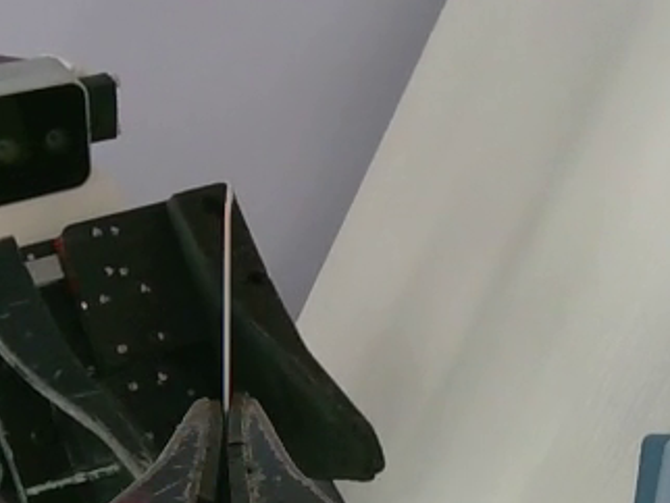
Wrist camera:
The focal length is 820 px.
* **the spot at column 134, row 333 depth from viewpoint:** 25.1 centimeters
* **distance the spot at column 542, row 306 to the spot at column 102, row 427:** 31.9 centimeters
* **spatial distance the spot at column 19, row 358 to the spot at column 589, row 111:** 38.0 centimeters
